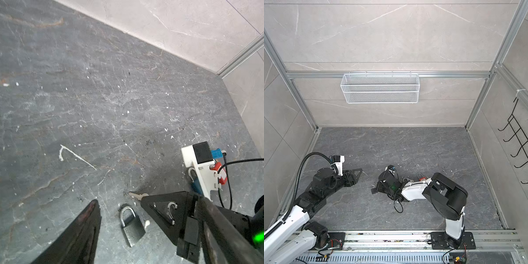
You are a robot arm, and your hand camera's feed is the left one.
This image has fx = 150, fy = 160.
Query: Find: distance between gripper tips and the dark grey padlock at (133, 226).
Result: 18.0 cm.
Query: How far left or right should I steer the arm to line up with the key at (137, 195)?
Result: Left: 2.1 cm.
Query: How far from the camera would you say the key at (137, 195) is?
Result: 27.4 cm.
